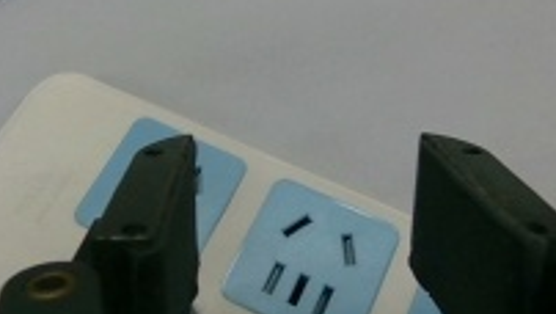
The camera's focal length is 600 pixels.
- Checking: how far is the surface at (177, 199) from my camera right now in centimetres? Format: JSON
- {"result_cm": 8.5}
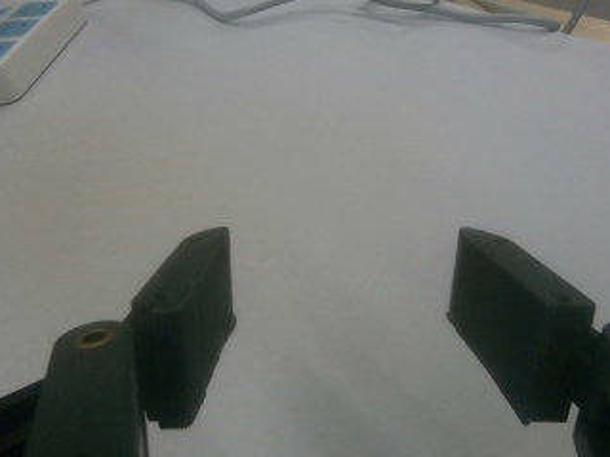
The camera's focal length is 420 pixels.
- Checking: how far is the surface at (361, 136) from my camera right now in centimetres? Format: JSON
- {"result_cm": 27.2}
